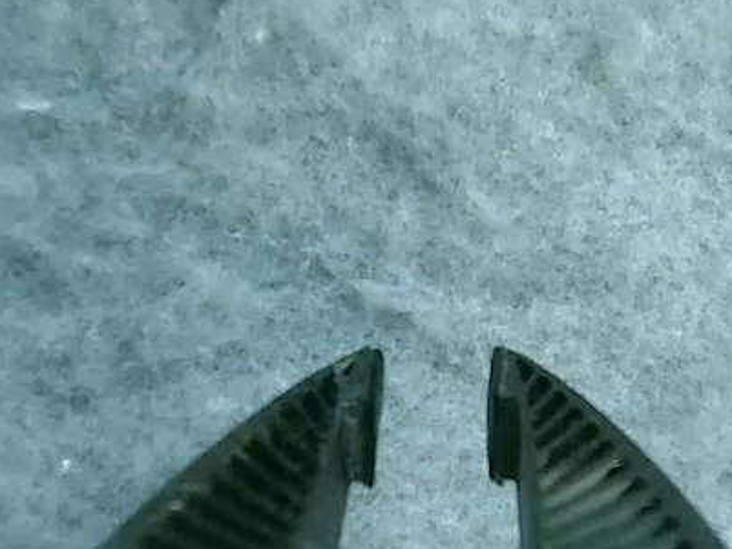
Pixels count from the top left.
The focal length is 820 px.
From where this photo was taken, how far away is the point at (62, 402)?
13.2 cm
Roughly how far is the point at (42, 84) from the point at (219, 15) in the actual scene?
3.0 cm
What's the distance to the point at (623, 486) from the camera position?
9.3 cm
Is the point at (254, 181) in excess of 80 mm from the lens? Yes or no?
yes
